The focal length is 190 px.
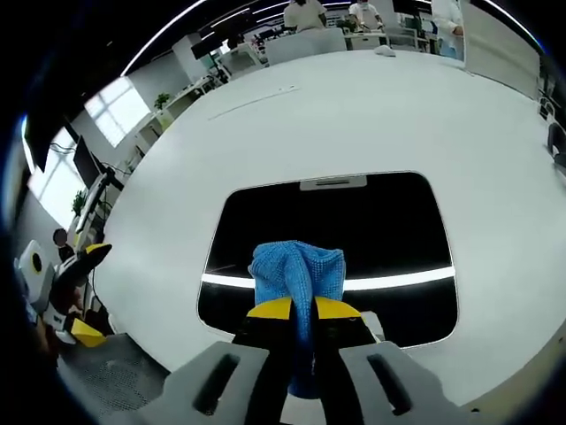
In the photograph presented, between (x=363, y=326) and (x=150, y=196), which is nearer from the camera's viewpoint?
(x=363, y=326)

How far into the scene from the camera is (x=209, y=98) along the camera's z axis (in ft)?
2.334

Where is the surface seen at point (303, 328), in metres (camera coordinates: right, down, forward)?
(0.005, 0.061, 0.087)

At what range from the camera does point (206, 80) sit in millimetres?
2731

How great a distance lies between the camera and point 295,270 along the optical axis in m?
0.112

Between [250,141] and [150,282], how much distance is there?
279 mm

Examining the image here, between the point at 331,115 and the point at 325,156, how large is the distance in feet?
0.356

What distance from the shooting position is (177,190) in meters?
0.295

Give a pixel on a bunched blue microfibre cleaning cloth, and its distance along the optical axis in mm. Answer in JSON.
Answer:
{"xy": [297, 273], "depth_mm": 111}

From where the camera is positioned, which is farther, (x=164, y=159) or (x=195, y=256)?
(x=164, y=159)

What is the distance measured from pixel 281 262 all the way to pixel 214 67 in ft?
15.829

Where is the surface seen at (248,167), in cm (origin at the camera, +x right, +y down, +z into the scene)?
(-6.4, -6.8, 25.4)

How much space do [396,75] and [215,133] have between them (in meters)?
0.491

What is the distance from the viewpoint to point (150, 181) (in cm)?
38.8

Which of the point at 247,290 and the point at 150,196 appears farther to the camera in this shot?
the point at 150,196

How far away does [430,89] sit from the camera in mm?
262

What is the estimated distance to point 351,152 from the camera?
211mm

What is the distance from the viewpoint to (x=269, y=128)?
0.302 meters
